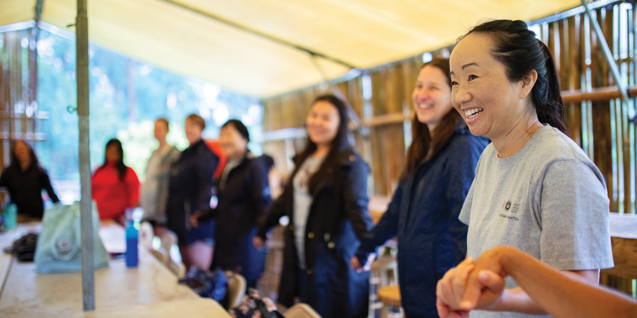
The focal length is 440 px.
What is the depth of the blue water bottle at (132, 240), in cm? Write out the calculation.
Endpoints: (132, 219), (131, 267)
Actual size ≈ 28.0 cm
Size in pixels = √((132 - 131)² + (267 - 219)²) = 48 px
Depth = focal length × actual size / size in pixels = 440 × 28.0 / 48 = 256.7 cm
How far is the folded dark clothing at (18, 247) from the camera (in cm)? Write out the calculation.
Endpoints: (3, 248), (35, 248)
Actual size ≈ 20.1 cm
Size in pixels = 35 - 3 = 32 px
Depth = focal length × actual size / size in pixels = 440 × 20.1 / 32 = 276.4 cm
